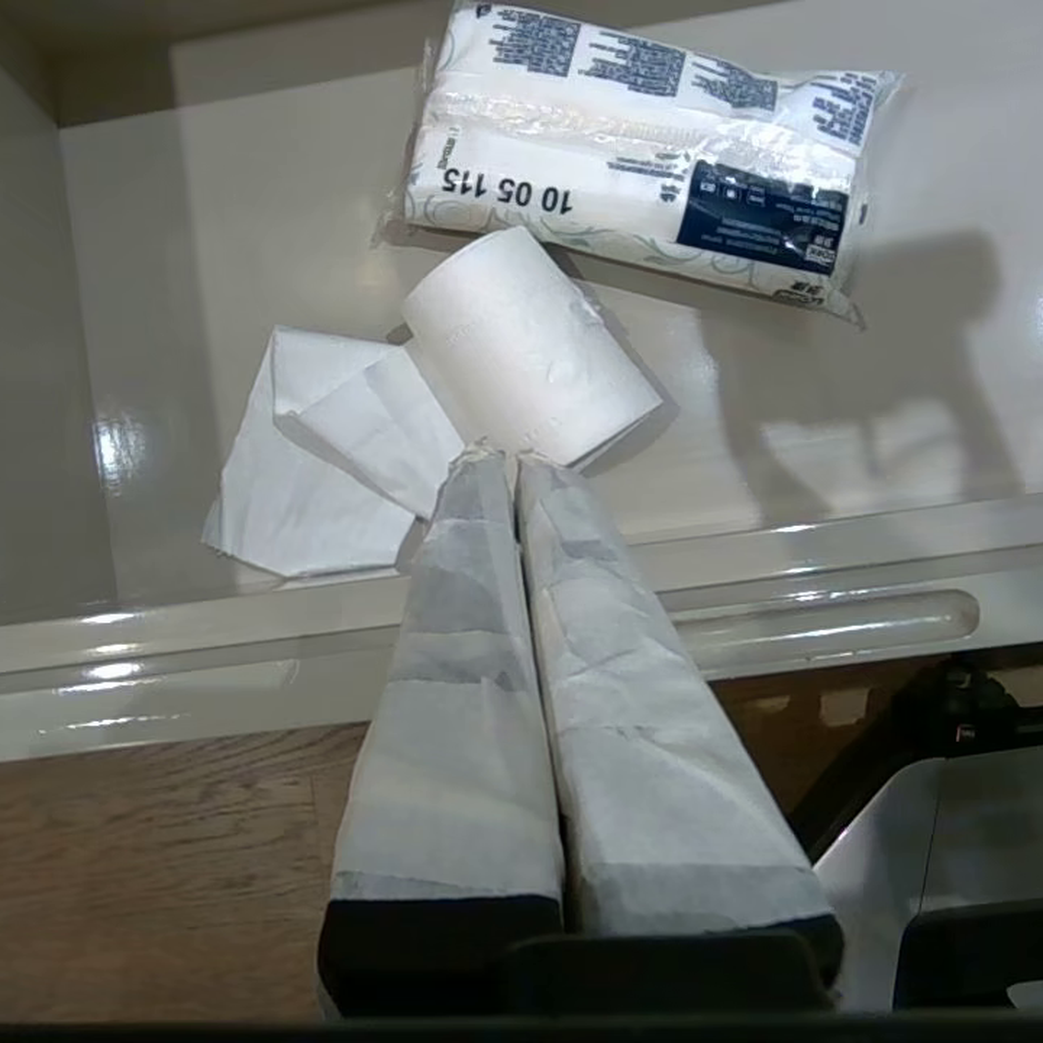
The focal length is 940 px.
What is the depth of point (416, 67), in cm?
44.7
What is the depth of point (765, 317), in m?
0.434
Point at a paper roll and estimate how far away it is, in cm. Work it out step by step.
Location: (542, 388)
Edges: (445, 261), (590, 454)
Apparent span = sqrt((590 - 445)^2 + (454 - 261)^2) = 241 px
True span: about 10.1 cm
Depth = focal length * true span / apparent span = 940 * 10.1 / 241 = 39.4 cm
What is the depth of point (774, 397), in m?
0.434
